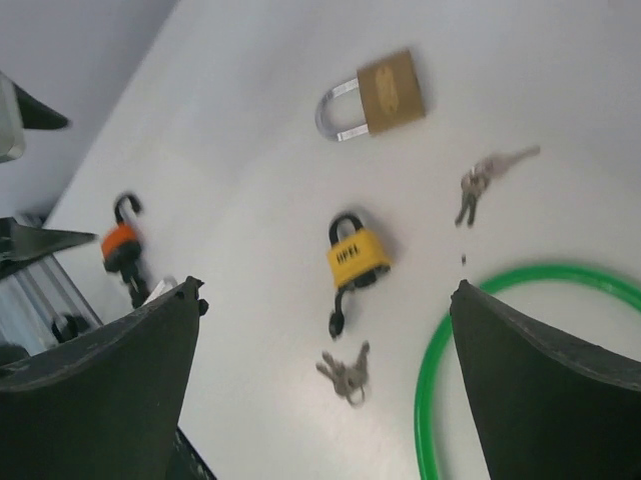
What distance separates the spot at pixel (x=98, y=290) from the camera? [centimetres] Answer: 52.5
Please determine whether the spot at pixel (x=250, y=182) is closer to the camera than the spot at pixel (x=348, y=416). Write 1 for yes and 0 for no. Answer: 0
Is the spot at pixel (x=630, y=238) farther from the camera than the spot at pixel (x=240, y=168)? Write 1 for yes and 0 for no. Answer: 0
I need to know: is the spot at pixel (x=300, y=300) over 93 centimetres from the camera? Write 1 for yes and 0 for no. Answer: 0
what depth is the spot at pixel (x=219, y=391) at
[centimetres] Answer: 42.3
